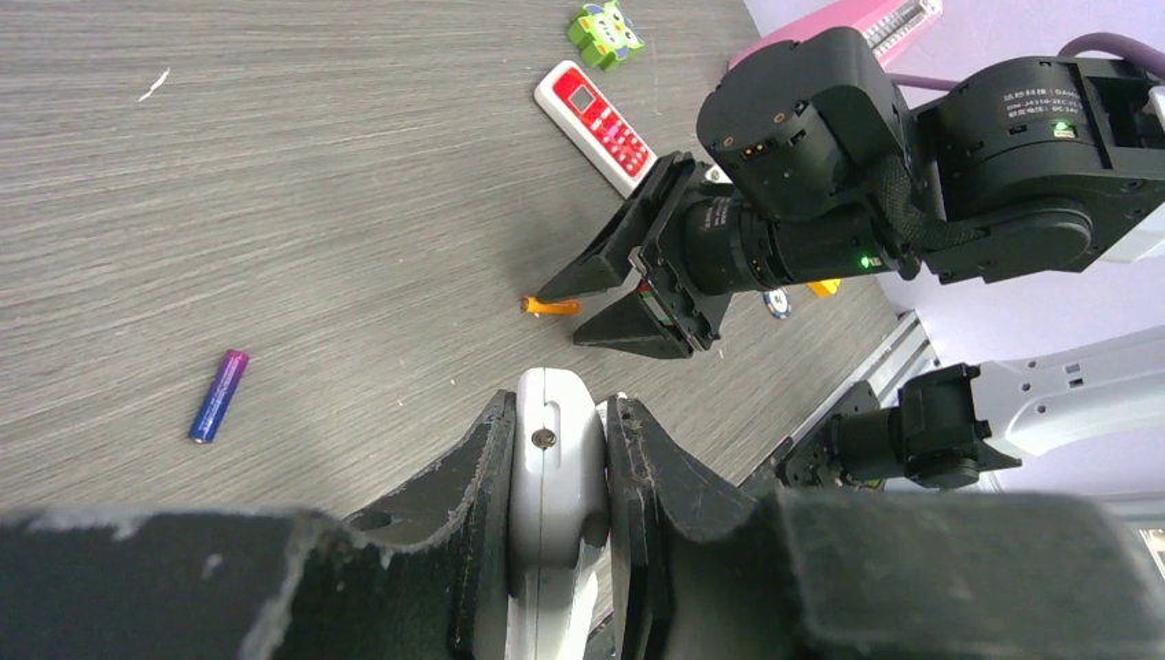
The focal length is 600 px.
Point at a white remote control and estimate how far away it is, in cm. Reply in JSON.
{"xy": [568, 95], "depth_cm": 46.3}
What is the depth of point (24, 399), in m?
0.235
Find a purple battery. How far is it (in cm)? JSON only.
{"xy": [204, 426], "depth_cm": 26.1}
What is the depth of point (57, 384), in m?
0.242
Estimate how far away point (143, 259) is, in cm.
27.3
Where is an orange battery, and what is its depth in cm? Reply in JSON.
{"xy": [547, 308], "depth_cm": 40.2}
